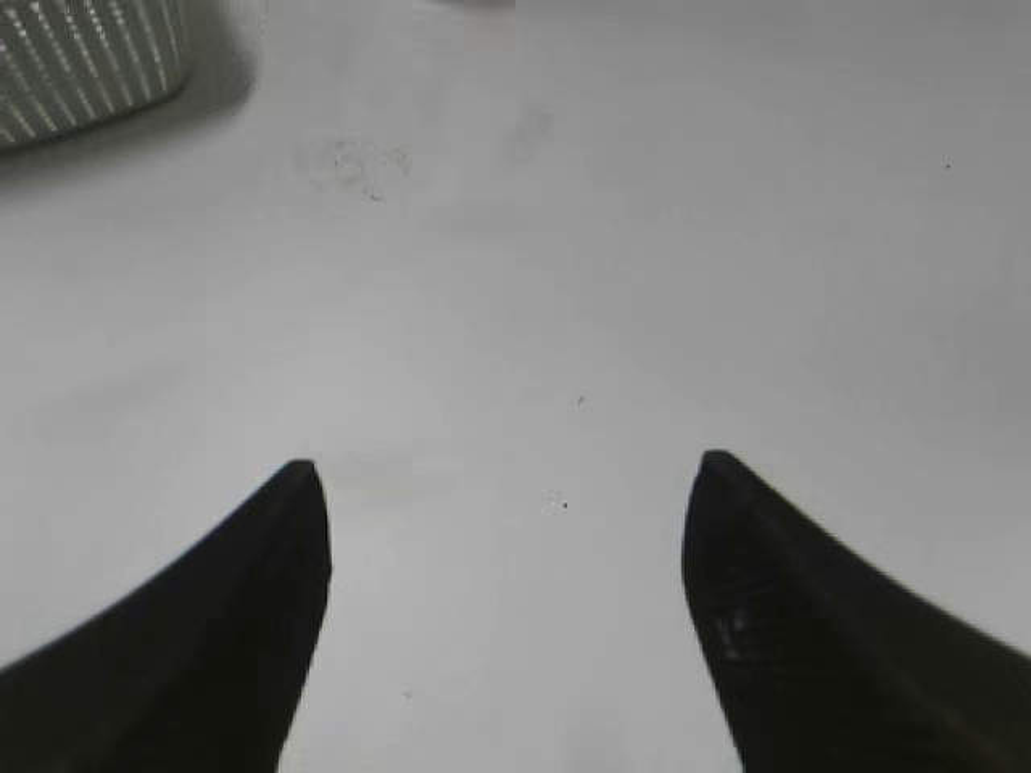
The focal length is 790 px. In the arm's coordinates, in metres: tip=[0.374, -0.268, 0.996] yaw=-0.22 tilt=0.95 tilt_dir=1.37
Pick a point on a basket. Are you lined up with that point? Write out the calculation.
Basket: pixel (89, 66)
Spot straight below the gripper: (525, 699)
Gap right in the image ~ -0.212 m
Gap up in the image ~ 0.295 m
Image right, in the arm's axes = (cos(yaw), sin(yaw)) = (cos(-0.22), sin(-0.22)) = (0.976, -0.218)
Image up, in the arm's axes = (-sin(yaw), cos(yaw)) = (0.218, 0.976)
Move = gap right * image right + gap up * image up = -0.212 * (0.976, -0.218) + 0.295 * (0.218, 0.976) = (-0.143, 0.334) m
New position = tip + move = (0.374, -0.268) + (-0.143, 0.334) = (0.231, 0.066) m
Length of the move = sqrt((-0.143)**2 + 0.334**2) = 0.363 m
Lined up (within 0.02 m)? 0.363 >= 0.02, so no
